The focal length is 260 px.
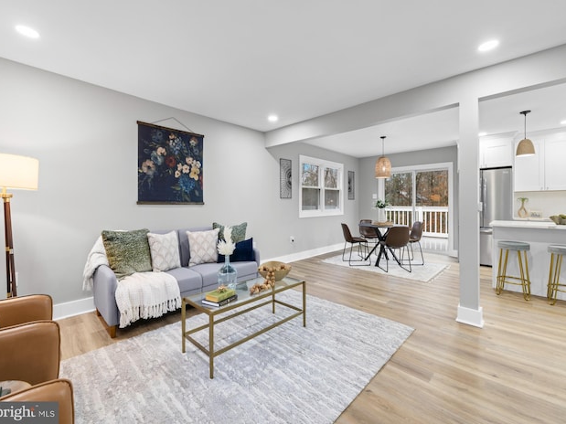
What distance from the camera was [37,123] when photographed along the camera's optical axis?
2.71 metres

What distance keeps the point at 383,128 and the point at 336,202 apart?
105 inches

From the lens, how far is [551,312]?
2967 mm

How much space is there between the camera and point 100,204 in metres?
3.09

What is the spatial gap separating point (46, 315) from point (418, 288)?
411 cm

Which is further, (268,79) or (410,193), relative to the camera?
(410,193)

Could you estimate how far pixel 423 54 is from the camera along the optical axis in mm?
2422

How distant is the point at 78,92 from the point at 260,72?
2.05 metres

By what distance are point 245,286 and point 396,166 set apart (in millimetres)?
5983

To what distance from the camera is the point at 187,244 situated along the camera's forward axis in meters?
3.53

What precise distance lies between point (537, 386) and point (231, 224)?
3857 millimetres

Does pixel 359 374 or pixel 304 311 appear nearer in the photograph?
pixel 359 374

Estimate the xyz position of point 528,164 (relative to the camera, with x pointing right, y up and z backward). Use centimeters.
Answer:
(453, 89, -485)

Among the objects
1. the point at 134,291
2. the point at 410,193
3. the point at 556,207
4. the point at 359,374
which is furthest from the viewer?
the point at 410,193

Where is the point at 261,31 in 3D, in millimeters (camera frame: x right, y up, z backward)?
(-170, 1456, -2119)

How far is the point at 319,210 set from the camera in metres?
6.45

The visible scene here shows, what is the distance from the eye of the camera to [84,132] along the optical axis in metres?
2.98

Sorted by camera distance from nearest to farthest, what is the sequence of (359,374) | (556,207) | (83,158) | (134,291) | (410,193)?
1. (359,374)
2. (134,291)
3. (83,158)
4. (556,207)
5. (410,193)

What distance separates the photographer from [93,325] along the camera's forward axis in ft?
8.79

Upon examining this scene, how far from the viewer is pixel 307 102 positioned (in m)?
3.57

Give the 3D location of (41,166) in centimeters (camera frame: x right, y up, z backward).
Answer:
(-251, 47, -273)

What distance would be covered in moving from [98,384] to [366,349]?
2011 millimetres

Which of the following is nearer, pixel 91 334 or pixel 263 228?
pixel 91 334
